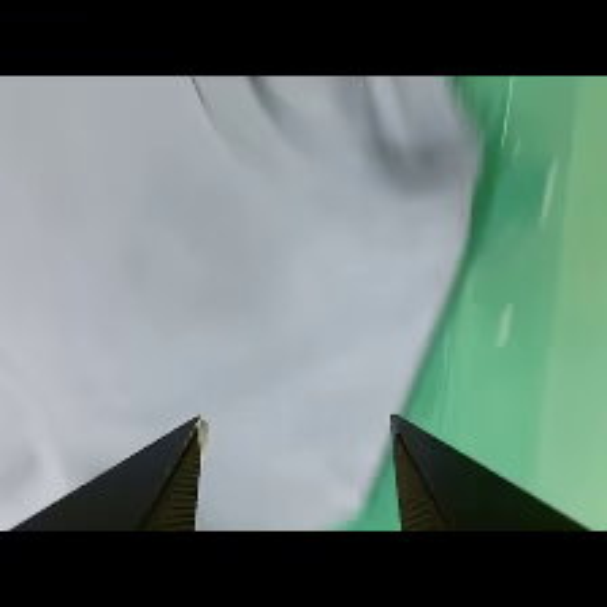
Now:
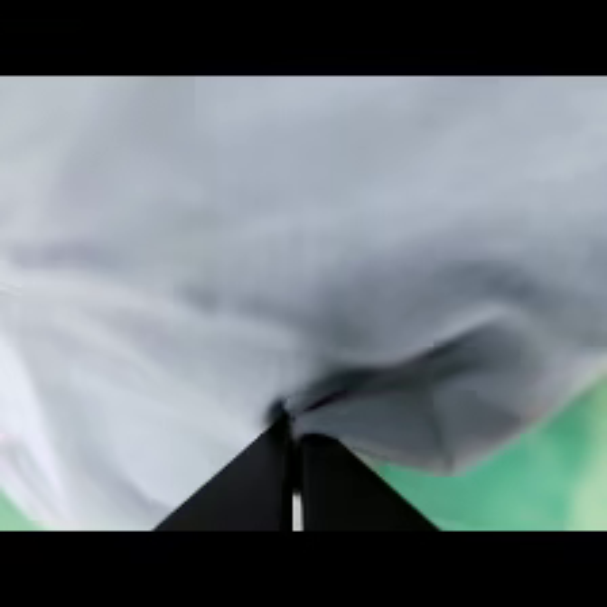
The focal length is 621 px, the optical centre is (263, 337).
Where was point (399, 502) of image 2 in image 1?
on the gripper
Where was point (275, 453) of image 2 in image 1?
on the gripper
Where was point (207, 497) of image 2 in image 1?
on the gripper
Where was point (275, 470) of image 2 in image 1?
on the gripper
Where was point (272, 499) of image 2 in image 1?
on the gripper
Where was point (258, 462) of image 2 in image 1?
on the gripper
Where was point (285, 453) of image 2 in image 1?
on the gripper
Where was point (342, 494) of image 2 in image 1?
on the gripper
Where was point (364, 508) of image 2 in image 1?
on the gripper
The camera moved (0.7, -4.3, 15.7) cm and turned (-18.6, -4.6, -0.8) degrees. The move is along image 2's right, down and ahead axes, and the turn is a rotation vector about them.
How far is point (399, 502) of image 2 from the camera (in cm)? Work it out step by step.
Same point in image 1: it moves with the camera, so can't triangulate
Estimated depth ≈ 11.6 cm
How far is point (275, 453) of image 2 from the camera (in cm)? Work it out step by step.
Same point in image 1: it moves with the camera, so can't triangulate
Estimated depth ≈ 13.9 cm
